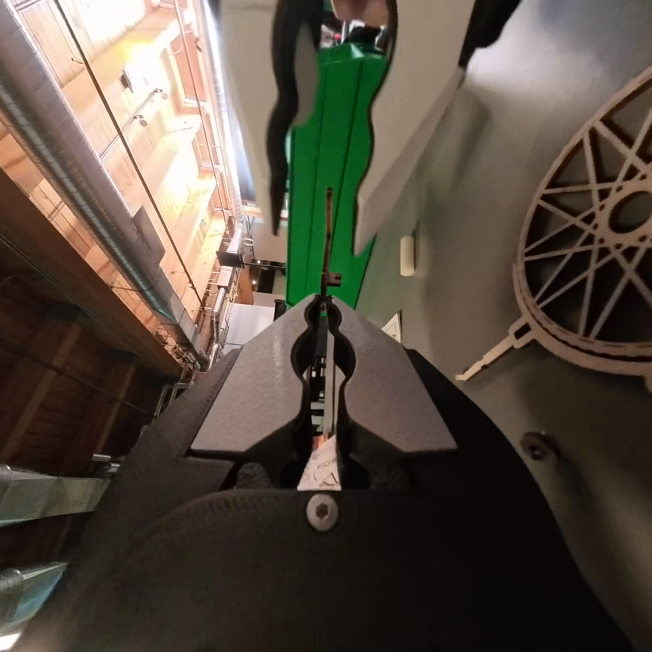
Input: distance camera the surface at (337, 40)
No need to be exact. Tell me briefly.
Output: Approximately 319 cm.
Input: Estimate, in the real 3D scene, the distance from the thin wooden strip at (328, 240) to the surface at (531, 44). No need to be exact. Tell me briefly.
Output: Close to 11 cm.
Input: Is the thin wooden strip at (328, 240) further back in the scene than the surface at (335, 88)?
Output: no
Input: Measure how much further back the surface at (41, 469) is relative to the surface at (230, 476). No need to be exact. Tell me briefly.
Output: Just about 297 cm.
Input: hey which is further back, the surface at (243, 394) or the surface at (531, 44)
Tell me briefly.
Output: That's the surface at (531, 44).
